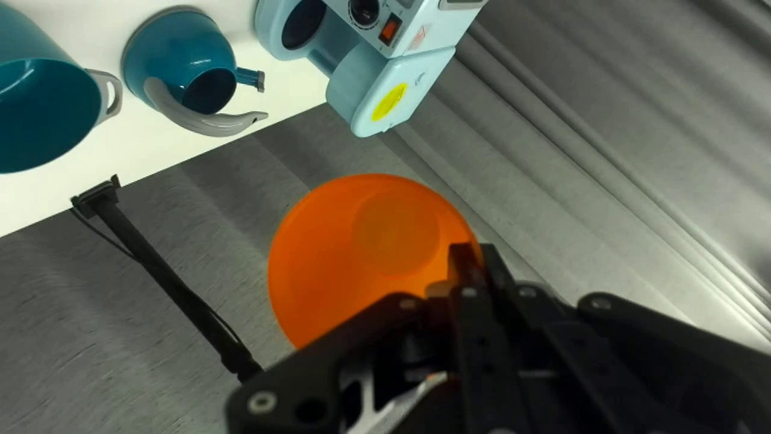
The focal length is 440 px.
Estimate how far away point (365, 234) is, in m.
0.182
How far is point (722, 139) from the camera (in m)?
1.709
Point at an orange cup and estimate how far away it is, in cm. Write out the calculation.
Location: (368, 232)
Endpoints: (268, 284), (453, 207)
Apparent span = sqrt((453 - 268)^2 + (284 - 207)^2) = 200 px
Actual span ≈ 8.0 cm
Distance from the camera = focal length * actual span / apparent span = 440 * 8.0 / 200 = 17.6 cm
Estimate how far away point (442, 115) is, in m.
1.683
